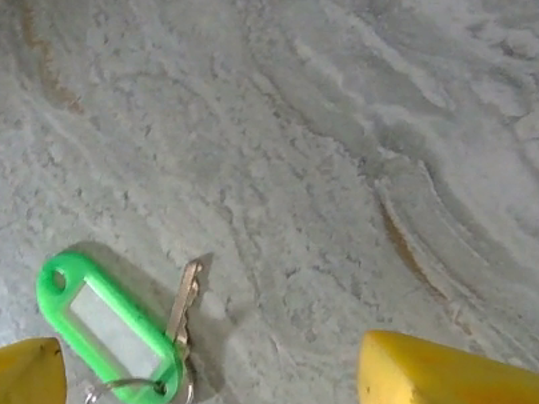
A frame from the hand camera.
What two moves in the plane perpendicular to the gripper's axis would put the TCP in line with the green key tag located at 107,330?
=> left by 2.7 centimetres, down by 2.7 centimetres
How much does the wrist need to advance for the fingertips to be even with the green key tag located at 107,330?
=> 3.7 centimetres
